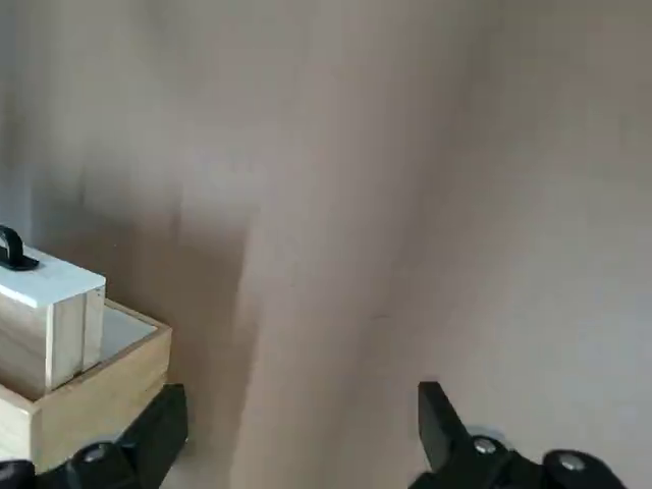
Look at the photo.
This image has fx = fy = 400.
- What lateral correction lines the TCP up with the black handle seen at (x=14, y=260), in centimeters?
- Left: 33 cm.
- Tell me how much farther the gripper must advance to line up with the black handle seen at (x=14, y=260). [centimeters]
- ~27 cm.
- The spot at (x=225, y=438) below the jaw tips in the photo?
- Yes.
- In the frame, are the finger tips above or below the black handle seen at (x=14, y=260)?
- Below.
